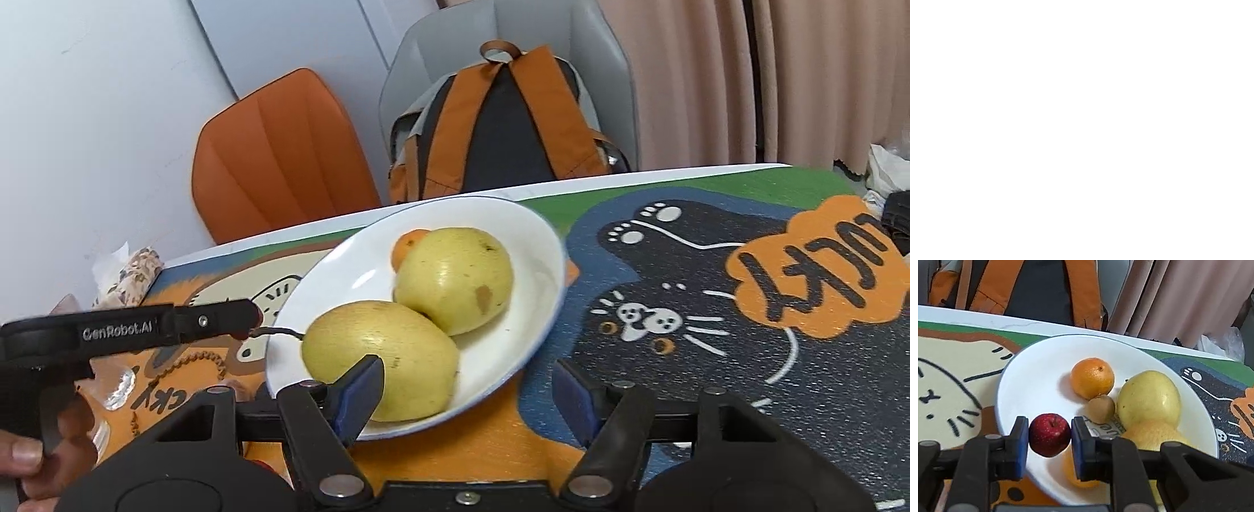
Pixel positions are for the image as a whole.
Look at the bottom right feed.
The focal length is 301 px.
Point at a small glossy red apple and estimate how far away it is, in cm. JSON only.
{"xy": [1050, 433], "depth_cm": 13.6}
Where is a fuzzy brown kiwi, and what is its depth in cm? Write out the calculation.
Location: (1101, 408)
Opposite edges: (1098, 396), (1098, 424)
Apparent size = 424 − 396 = 28 px
Physical size ≈ 2.6 cm
Distance from the camera = focal length × physical size ÷ apparent size = 301 × 2.6 ÷ 28 = 27.9 cm
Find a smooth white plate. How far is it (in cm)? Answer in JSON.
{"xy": [1026, 374], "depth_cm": 27.5}
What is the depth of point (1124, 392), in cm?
25.6
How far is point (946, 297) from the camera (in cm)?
58.5
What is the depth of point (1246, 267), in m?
1.583
